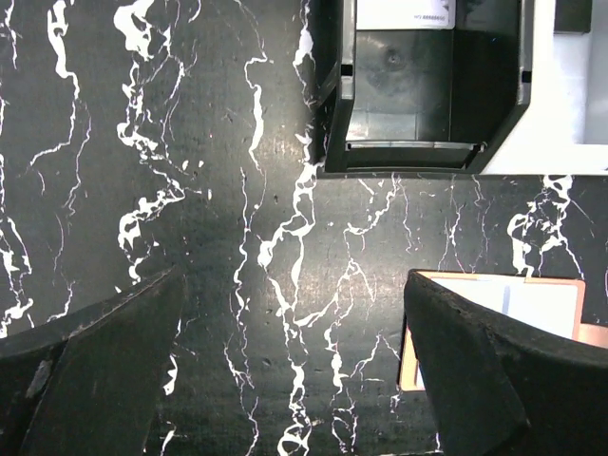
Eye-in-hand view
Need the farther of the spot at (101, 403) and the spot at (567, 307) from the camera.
The spot at (567, 307) is the more distant one.
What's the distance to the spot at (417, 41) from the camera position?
Estimated at 28.9 cm.
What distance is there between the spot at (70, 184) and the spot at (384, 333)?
I get 27.5 cm.
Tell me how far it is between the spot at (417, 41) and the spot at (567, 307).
Estimated: 26.2 cm.
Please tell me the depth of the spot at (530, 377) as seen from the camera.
Its depth is about 6.8 cm.
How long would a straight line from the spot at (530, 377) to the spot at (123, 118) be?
Looks like 29.2 cm.
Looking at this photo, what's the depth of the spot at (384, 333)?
It's roughly 31.5 cm from the lens.
